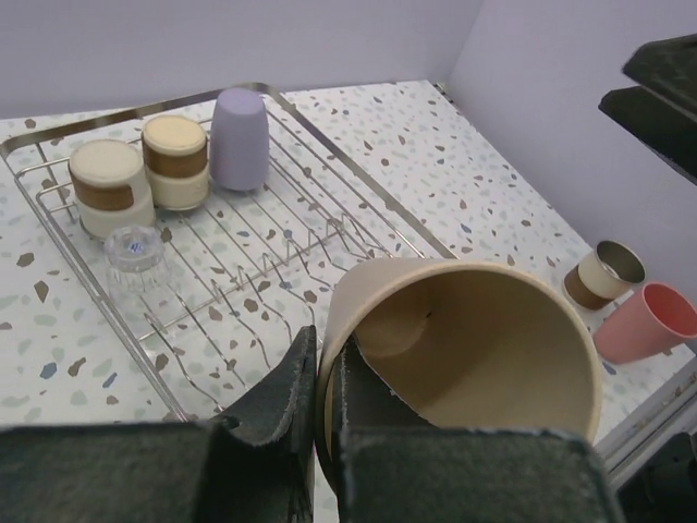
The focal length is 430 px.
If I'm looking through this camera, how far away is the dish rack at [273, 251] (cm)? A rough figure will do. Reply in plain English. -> Seen from the camera, the dish rack at [273, 251] lies at a depth of 54 cm.
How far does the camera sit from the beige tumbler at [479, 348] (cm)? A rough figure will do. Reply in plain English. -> The distance from the camera to the beige tumbler at [479, 348] is 18 cm.
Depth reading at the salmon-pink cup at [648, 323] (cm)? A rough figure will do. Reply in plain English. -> The distance between the lens and the salmon-pink cup at [648, 323] is 50 cm.
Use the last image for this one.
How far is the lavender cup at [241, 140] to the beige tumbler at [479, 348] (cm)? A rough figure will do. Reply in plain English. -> The lavender cup at [241, 140] and the beige tumbler at [479, 348] sit about 40 cm from each other.
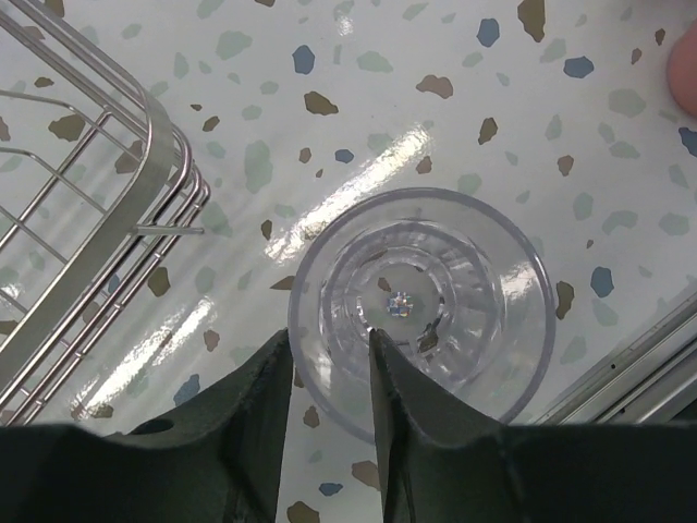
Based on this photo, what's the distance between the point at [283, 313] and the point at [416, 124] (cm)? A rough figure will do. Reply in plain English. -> The direct distance between the point at [283, 313] and the point at [416, 124] works out to 12 cm.
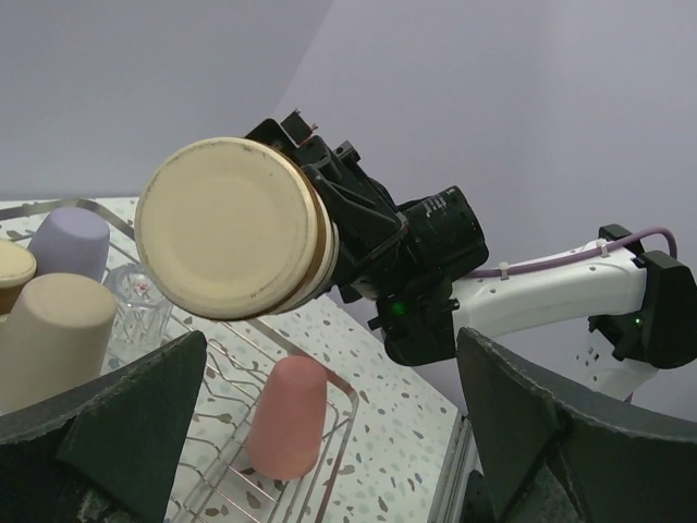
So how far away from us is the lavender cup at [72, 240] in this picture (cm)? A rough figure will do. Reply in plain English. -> As far as I can tell, the lavender cup at [72, 240] is 40 cm from the camera.
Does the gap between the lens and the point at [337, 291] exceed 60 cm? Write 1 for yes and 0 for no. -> 1
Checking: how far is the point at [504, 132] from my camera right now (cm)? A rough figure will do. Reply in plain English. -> The distance between the lens and the point at [504, 132] is 77 cm.
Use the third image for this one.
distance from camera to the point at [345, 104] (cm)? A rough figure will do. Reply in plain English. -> Along the camera's viewing axis, the point at [345, 104] is 88 cm out.
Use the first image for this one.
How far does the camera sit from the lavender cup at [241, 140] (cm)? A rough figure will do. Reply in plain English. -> The lavender cup at [241, 140] lies at roughly 49 cm from the camera.
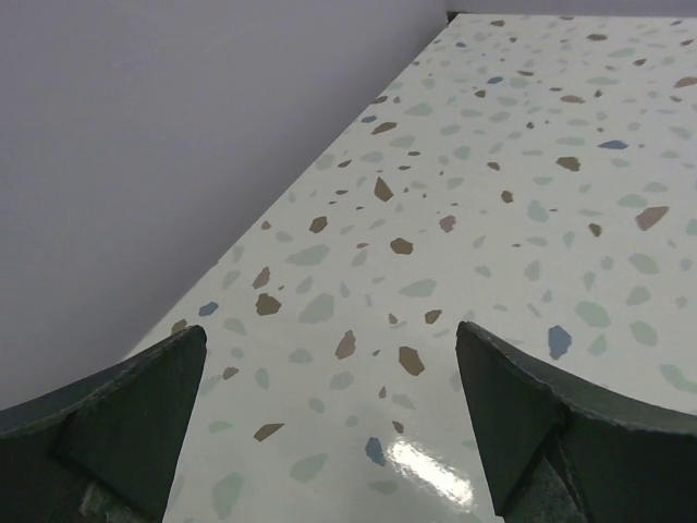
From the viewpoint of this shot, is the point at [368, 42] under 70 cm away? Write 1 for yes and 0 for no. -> 1
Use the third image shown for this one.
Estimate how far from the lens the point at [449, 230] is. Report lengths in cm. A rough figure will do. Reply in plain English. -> The distance between the lens and the point at [449, 230] is 34 cm.
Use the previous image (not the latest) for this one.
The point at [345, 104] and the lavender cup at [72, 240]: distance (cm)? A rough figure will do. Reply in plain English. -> A string stretched from the point at [345, 104] to the lavender cup at [72, 240] would measure 62 cm.
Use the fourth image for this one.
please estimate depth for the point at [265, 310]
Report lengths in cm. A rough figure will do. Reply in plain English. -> The estimated depth of the point at [265, 310] from the camera is 31 cm.
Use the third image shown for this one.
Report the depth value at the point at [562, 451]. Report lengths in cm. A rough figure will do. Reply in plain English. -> The range from the camera to the point at [562, 451] is 8 cm.
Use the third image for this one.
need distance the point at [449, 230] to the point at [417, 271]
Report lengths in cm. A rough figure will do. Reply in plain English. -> The 3D distance between the point at [449, 230] and the point at [417, 271] comes to 5 cm.
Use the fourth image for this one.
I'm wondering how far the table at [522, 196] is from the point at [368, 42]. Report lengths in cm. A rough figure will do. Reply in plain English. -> The segment joining the point at [368, 42] and the table at [522, 196] has a length of 27 cm.
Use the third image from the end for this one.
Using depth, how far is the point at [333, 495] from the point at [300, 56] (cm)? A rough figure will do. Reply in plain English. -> The vector from the point at [333, 495] to the point at [300, 56] has a length of 23 cm.
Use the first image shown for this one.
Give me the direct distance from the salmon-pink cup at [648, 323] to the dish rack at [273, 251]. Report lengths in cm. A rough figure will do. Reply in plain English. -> The real-world distance between the salmon-pink cup at [648, 323] and the dish rack at [273, 251] is approximately 46 cm.
